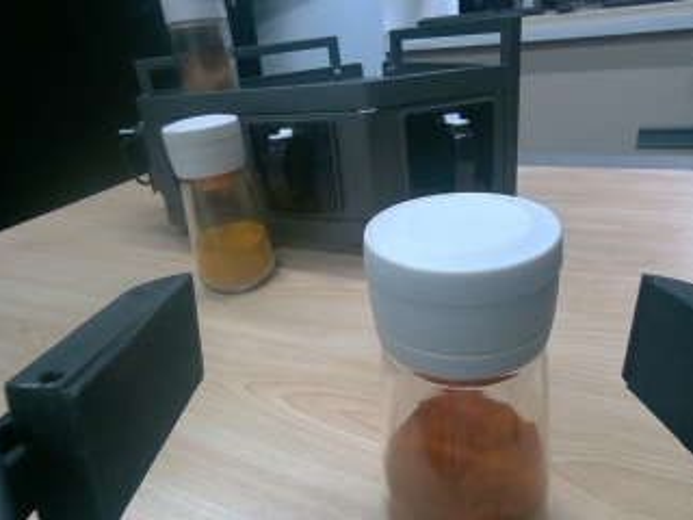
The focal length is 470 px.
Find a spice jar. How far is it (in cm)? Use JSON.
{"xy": [460, 248], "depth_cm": 12.9}
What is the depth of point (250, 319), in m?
0.379
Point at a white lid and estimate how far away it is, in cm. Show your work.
Location: (202, 139)
Edge pixels: (168, 153), (240, 139)
Apparent span = sqrt((240 - 168)^2 + (153 - 139)^2) = 73 px
Real span ≈ 5.7 cm
Depth = focal length * real span / apparent span = 470 * 5.7 / 73 = 36.7 cm
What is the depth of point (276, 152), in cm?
40.4
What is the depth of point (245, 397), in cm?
29.6
